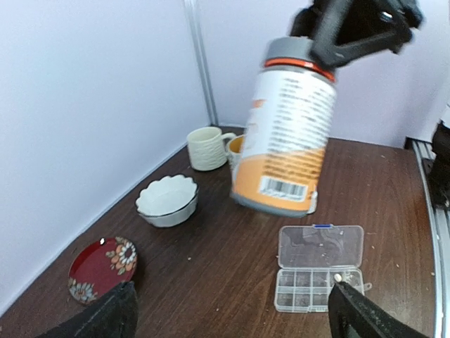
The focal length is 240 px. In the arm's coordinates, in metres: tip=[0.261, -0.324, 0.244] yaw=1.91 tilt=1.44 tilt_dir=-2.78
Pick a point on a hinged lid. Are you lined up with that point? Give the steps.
Hinged lid: at (319, 246)
Going straight down, the gripper lands: below the picture
Offset right in the picture ≈ 0.093 m
Offset up in the picture ≈ 0.171 m
Picture right, in the arm's axes = (cos(yaw), sin(yaw)) = (cos(1.91), sin(1.91)) = (-0.333, 0.943)
Picture up, in the arm's axes = (-sin(yaw), cos(yaw)) = (-0.943, -0.333)
Move = offset right × picture right + offset up × picture up = 0.093 × (-0.333, 0.943) + 0.171 × (-0.943, -0.333) = (-0.192, 0.031) m
Target = tip + move = (0.261, -0.324) + (-0.192, 0.031) = (0.069, -0.293) m
Distance to move = √((-0.192)² + 0.031²) = 0.194 m
Lined up (within 0.02 m)? 0.194 ≥ 0.02, so no
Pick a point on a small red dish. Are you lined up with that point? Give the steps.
Small red dish: at (107, 263)
Going straight down, the gripper lands: below the picture
Offset right in the picture ≈ -0.286 m
Offset up in the picture ≈ 0.190 m
Picture right, in the arm's axes = (cos(yaw), sin(yaw)) = (cos(1.91), sin(1.91)) = (-0.333, 0.943)
Picture up, in the arm's axes = (-sin(yaw), cos(yaw)) = (-0.943, -0.333)
Move = offset right × picture right + offset up × picture up = -0.286 × (-0.333, 0.943) + 0.190 × (-0.943, -0.333) = (-0.084, -0.333) m
Target = tip + move = (0.261, -0.324) + (-0.084, -0.333) = (0.177, -0.657) m
Distance to move = √((-0.084)² + (-0.333)²) = 0.343 m
Lined up (within 0.02 m)? 0.343 ≥ 0.02, so no
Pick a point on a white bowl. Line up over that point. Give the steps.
White bowl: at (167, 202)
Going straight down, the gripper lands: below the picture
Offset right in the picture ≈ -0.190 m
Offset up in the picture ≈ 0.357 m
Picture right, in the arm's axes = (cos(yaw), sin(yaw)) = (cos(1.91), sin(1.91)) = (-0.333, 0.943)
Picture up, in the arm's axes = (-sin(yaw), cos(yaw)) = (-0.943, -0.333)
Move = offset right × picture right + offset up × picture up = -0.190 × (-0.333, 0.943) + 0.357 × (-0.943, -0.333) = (-0.273, -0.298) m
Target = tip + move = (0.261, -0.324) + (-0.273, -0.298) = (-0.012, -0.622) m
Distance to move = √((-0.273)² + (-0.298)²) = 0.404 m
Already lined up (within 0.02 m)? 0.404 ≥ 0.02, so no
